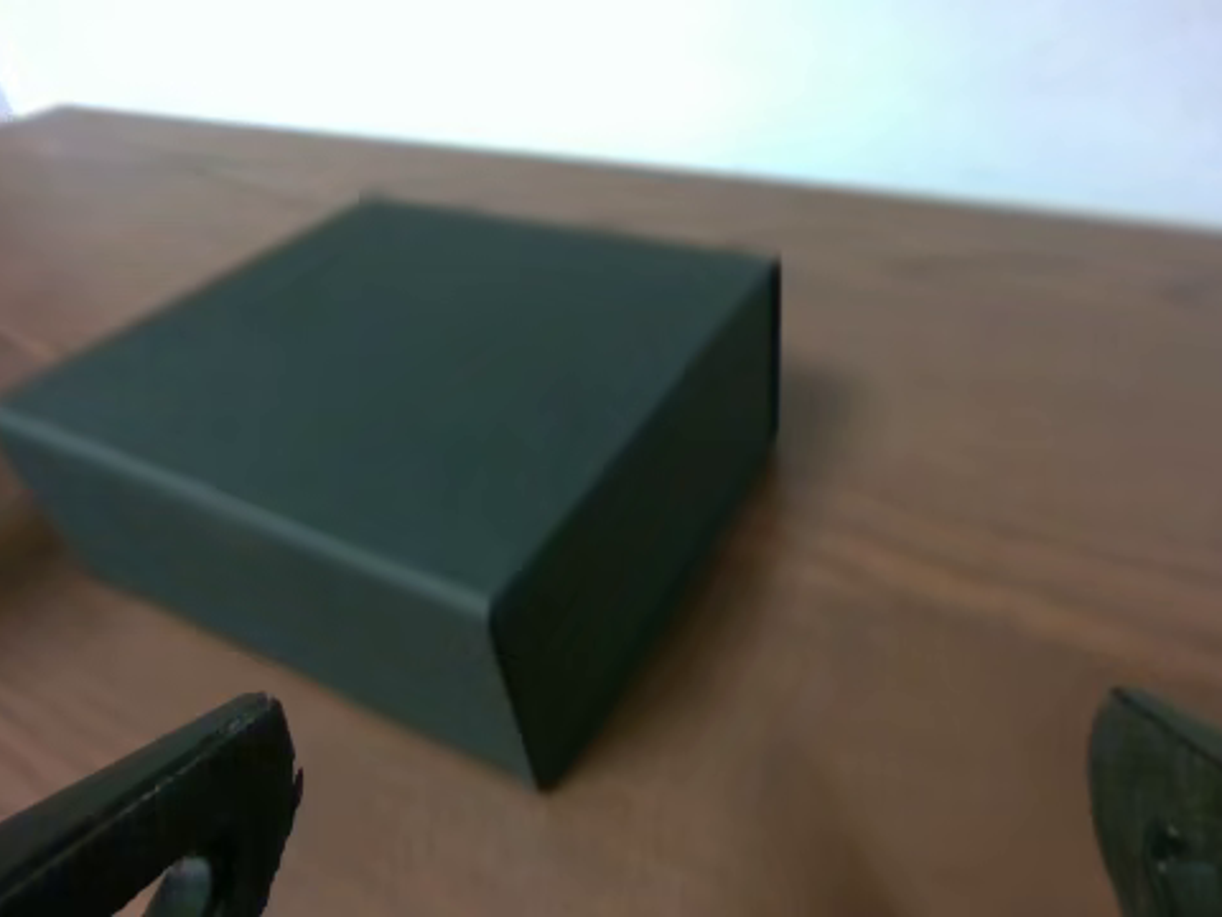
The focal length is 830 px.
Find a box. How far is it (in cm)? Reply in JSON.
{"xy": [406, 457], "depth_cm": 22.4}
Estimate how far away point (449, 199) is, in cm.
57.7
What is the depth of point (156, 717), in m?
0.257
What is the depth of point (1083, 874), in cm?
20.7
